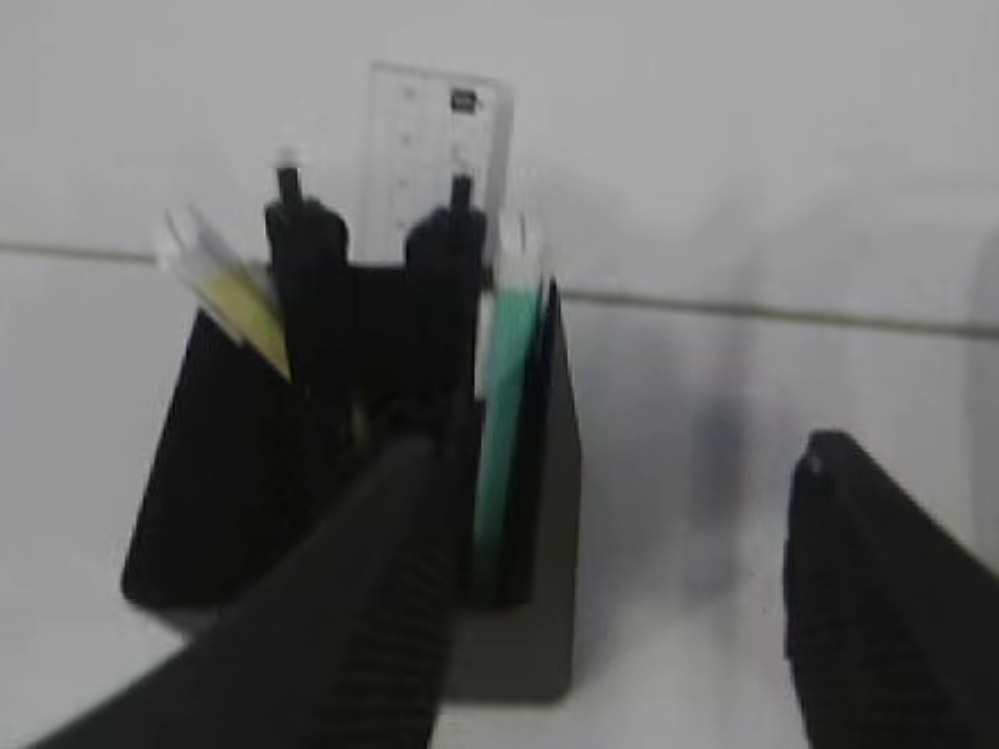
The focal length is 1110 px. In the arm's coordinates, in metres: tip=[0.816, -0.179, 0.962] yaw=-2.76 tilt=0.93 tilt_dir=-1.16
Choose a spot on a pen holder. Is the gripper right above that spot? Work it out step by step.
Pen holder: at (225, 502)
Going straight down, the gripper lands at: (634, 686)
Error right in the picture ~ -0.082 m
Error up in the picture ~ 0.029 m
Picture right, in the arm's axes = (cos(yaw), sin(yaw)) = (cos(-2.76), sin(-2.76)) = (-0.928, -0.372)
Picture up, in the arm's axes = (-sin(yaw), cos(yaw)) = (0.372, -0.928)
Move = error right * picture right + error up * picture up = -0.082 * (-0.928, -0.372) + 0.029 * (0.372, -0.928) = (0.087, 0.004) m
Goal = tip + move = (0.816, -0.179) + (0.087, 0.004) = (0.903, -0.175) m
Length of the move = sqrt(0.087**2 + 0.004**2) = 0.087 m
Lined up (within 0.02 m)? 0.087 >= 0.02, so no
